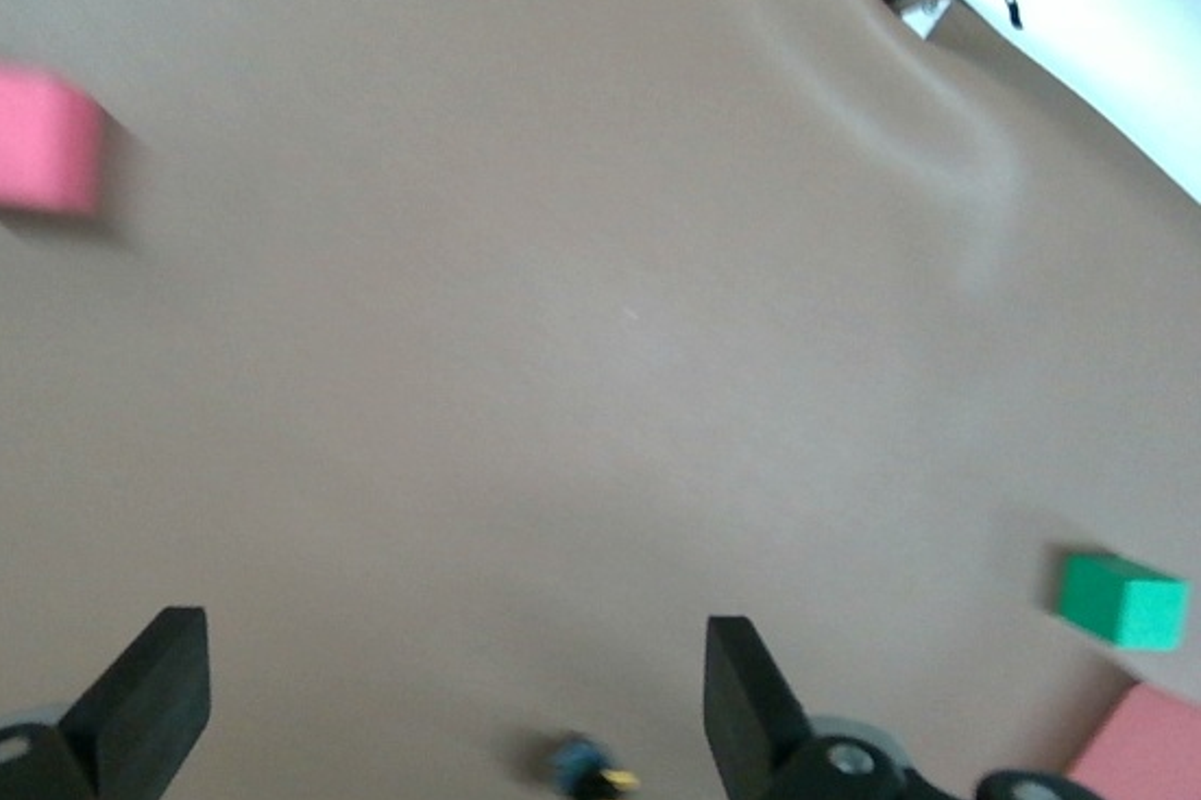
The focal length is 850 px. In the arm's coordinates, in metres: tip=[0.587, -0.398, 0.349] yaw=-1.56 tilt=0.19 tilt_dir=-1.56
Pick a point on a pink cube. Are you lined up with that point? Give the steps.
Pink cube: at (7, 136)
Spot straight below the gripper: (382, 398)
Gap right in the picture ≈ -0.175 m
Gap up in the picture ≈ 0.145 m
Picture right, in the arm's axes = (cos(yaw), sin(yaw)) = (cos(-1.56), sin(-1.56)) = (0.011, -1.000)
Picture up, in the arm's axes = (-sin(yaw), cos(yaw)) = (1.000, 0.011)
Move = gap right × picture right + gap up × picture up = -0.175 × (0.011, -1.000) + 0.145 × (1.000, 0.011) = (0.143, 0.177) m
Target = tip + move = (0.587, -0.398) + (0.143, 0.177) = (0.730, -0.221) m
Distance to move = √(0.143² + 0.177²) = 0.228 m
Lined up (within 0.02 m)? 0.228 ≥ 0.02, so no
